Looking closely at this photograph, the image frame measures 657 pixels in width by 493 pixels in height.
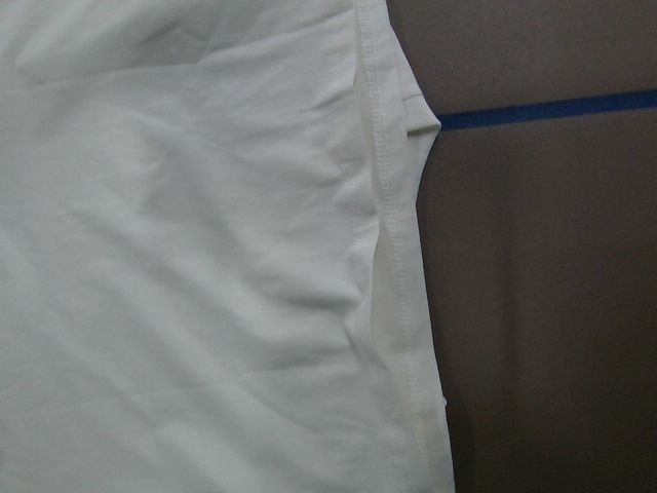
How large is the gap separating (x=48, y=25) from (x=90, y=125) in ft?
0.27

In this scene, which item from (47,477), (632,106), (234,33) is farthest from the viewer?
(47,477)

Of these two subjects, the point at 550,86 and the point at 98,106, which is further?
the point at 98,106

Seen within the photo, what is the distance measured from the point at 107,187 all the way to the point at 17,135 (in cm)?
8.1

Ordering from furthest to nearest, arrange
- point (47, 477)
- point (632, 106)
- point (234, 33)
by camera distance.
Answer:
point (47, 477)
point (234, 33)
point (632, 106)

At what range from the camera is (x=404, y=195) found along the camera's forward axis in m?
0.28

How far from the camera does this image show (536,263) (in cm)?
27.4

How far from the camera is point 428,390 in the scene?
0.28m

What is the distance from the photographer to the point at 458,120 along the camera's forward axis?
0.924ft

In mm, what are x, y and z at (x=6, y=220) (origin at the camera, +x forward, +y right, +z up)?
(331, -226, 17)

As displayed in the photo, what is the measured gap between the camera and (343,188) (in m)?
0.29

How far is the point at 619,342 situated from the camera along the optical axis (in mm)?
265

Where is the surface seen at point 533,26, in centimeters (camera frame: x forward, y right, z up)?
(27.5, 11.8, 12.7)

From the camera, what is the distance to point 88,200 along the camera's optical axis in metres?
0.32

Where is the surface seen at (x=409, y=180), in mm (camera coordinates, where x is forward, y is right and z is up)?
(284, 47, 39)

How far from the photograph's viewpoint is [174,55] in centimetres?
31.3

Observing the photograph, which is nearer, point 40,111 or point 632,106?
point 632,106

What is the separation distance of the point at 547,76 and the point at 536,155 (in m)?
0.05

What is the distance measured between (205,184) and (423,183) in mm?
138

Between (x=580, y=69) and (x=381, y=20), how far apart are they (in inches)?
4.67

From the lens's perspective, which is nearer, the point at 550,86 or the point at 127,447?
the point at 550,86

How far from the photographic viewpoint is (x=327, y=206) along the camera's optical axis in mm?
291

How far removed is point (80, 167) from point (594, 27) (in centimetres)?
33.3
